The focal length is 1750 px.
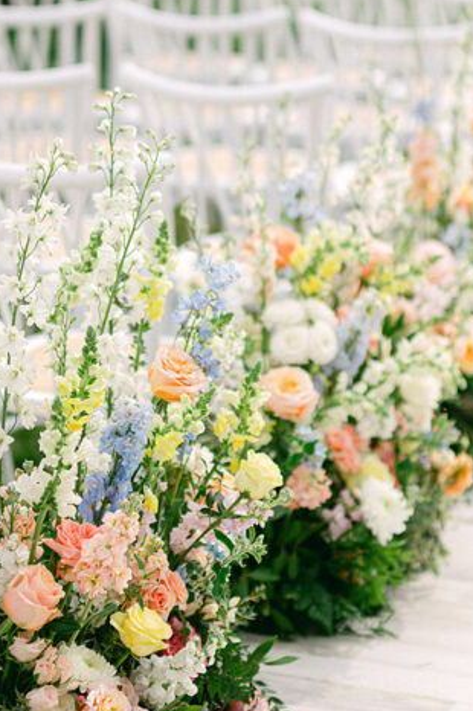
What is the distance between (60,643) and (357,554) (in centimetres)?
89

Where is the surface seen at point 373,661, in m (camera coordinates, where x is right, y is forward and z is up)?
(0.21, 2.80, -0.48)

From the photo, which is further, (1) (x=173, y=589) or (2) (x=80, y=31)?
(2) (x=80, y=31)

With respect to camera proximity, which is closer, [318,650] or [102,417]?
[102,417]

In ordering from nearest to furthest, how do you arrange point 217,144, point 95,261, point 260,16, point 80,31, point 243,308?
point 95,261 < point 243,308 < point 260,16 < point 217,144 < point 80,31

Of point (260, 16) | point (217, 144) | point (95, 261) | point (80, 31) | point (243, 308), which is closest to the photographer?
point (95, 261)

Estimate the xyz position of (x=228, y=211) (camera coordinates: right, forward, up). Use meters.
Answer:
(-0.02, 3.35, 0.28)

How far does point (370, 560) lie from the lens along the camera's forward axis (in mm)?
2856

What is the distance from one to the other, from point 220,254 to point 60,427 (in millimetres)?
743

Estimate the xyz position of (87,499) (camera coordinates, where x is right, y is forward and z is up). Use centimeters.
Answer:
(-18, 213, -17)

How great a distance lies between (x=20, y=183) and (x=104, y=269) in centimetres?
26

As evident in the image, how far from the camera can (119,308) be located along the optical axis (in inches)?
85.1

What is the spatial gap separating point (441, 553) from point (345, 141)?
5.65ft

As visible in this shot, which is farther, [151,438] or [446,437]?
[446,437]

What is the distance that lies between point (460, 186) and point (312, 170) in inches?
18.2

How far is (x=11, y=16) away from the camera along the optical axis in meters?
3.82

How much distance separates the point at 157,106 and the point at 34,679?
1.59 m

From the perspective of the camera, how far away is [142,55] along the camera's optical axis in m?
4.31

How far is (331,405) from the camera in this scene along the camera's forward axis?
275 centimetres

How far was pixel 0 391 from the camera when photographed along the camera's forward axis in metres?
2.17

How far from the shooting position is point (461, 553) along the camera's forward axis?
3.21 metres

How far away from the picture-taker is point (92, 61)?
150 inches

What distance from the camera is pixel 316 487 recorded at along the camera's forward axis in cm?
267
